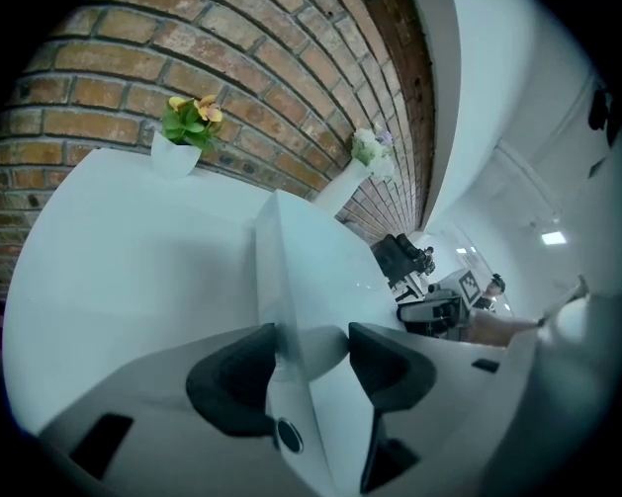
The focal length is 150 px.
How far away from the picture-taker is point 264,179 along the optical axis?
0.40 metres

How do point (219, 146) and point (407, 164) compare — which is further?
point (407, 164)

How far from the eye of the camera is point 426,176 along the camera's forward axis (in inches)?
37.15

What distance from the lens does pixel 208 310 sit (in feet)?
0.43

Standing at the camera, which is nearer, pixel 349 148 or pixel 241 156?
pixel 241 156

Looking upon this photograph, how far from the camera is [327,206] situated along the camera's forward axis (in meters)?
0.48

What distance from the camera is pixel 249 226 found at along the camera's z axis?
27.0 cm

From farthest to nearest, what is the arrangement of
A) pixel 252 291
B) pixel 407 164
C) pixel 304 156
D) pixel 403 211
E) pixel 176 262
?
pixel 403 211, pixel 407 164, pixel 304 156, pixel 252 291, pixel 176 262

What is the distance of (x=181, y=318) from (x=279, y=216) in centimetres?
13.7

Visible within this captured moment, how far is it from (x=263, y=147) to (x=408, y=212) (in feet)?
5.59

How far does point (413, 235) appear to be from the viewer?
3.00m

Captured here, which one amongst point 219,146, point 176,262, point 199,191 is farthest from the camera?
point 219,146

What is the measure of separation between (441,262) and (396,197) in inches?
148.79

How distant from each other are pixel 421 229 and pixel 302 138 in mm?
3316

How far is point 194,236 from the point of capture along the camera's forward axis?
174 millimetres

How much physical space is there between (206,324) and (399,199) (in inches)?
51.37

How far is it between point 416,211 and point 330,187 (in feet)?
5.88

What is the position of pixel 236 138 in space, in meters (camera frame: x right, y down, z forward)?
(-0.167, -0.248, 0.274)

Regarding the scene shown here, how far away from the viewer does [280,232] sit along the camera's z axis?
125 mm

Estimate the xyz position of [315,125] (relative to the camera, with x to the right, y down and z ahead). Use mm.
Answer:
(12, -329, 336)

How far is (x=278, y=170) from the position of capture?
1.308 ft

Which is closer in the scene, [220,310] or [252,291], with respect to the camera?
[220,310]

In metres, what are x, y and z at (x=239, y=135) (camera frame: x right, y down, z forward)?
(-0.160, -0.254, 0.272)
